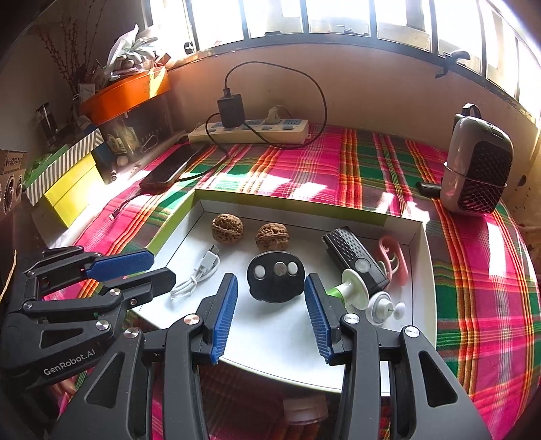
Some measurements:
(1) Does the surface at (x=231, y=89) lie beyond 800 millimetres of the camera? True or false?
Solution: false
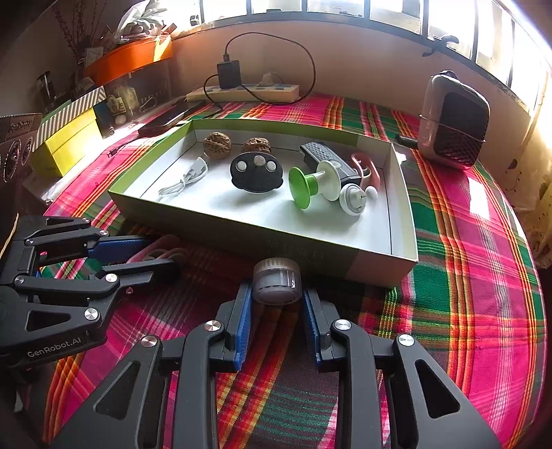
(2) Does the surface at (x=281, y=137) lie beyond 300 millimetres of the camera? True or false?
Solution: false
